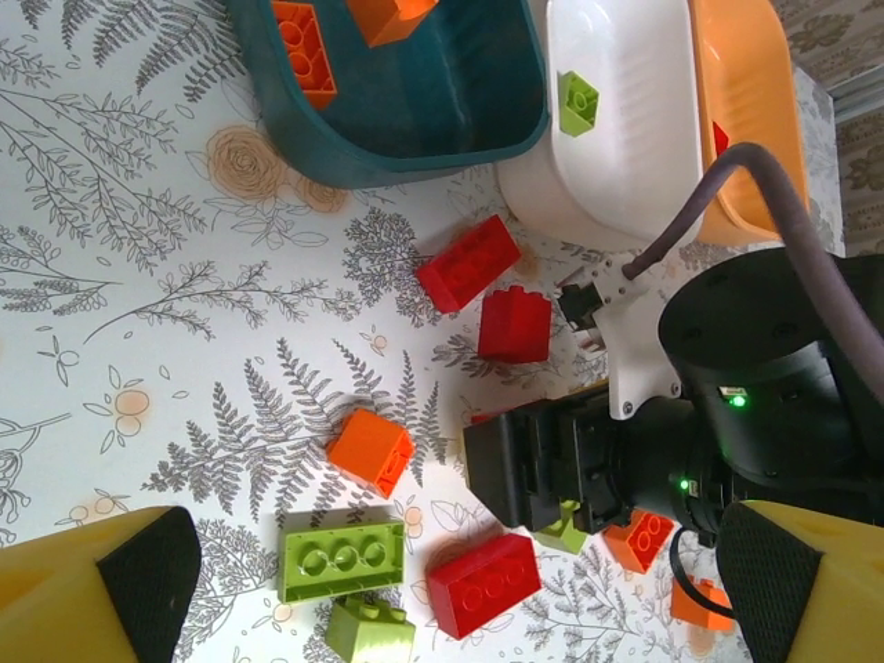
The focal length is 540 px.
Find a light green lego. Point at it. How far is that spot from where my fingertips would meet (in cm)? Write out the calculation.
Where the fingertips would meet: at (457, 529), depth ≈ 9.4 cm
Light green lego: at (366, 634), depth ≈ 24.7 cm
Ahead = object depth - fingertip depth = 24.7 - 9.4 = 15.3 cm
Right of the fingertips ≈ -3.9 cm
Down from the fingertips ≈ 10.5 cm
Total distance = sqrt(ahead^2 + right^2 + down^2) = sqrt(15.3^2 + (-3.9)^2 + 10.5^2) = 19.0 cm
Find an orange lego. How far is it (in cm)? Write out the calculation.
Position in the image: (373, 449)
Opposite edges: (354, 479), (389, 421)
Size in the image = sqrt((389 - 354)^2 + (479 - 421)^2) = 68 px
Physical size ≈ 3.3 cm
Distance = focal length * physical size / size in the image = 540 * 3.3 / 68 = 26.2 cm
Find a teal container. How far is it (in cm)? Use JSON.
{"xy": [446, 100], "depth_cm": 35.0}
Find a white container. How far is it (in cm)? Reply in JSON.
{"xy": [602, 189], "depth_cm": 43.0}
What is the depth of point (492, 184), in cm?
36.7
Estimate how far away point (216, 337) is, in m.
0.256
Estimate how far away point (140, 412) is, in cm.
23.5
